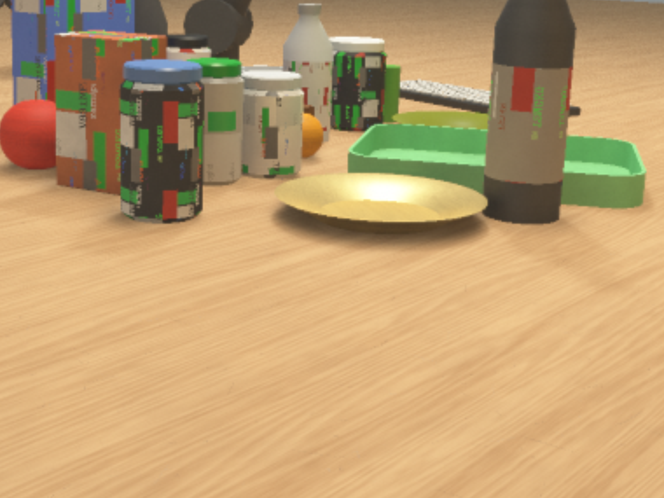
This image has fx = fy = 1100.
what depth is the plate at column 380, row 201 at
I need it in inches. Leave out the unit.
44.0
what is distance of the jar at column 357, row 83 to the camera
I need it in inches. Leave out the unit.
59.6
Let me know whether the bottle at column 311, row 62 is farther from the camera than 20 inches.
Yes
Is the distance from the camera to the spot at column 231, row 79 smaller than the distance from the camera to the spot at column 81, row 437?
No
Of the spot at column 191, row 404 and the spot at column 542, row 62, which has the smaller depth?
spot at column 191, row 404
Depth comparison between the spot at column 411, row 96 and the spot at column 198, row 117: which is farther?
spot at column 411, row 96
